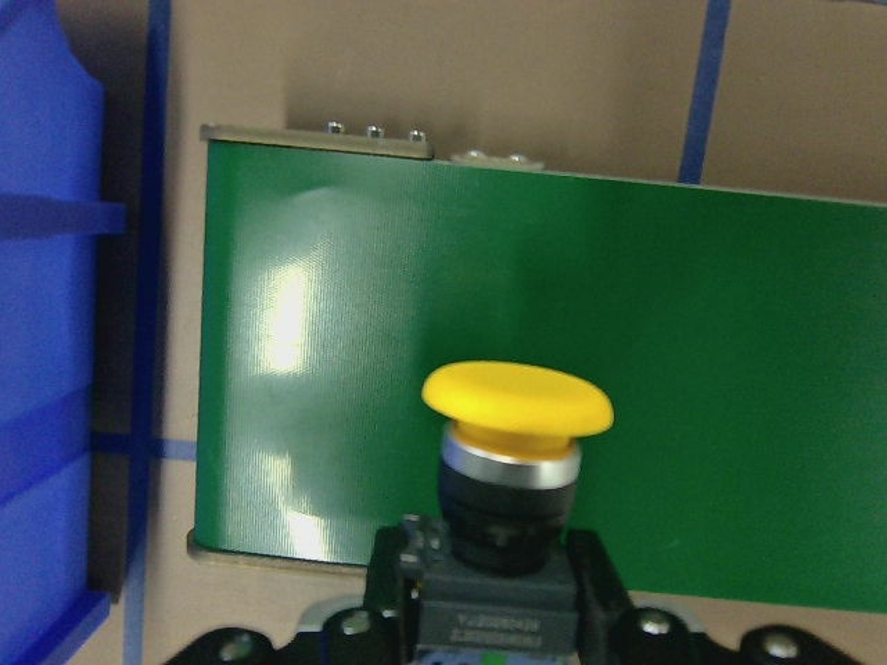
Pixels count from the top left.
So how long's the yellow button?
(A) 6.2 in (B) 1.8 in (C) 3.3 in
(B) 1.8 in
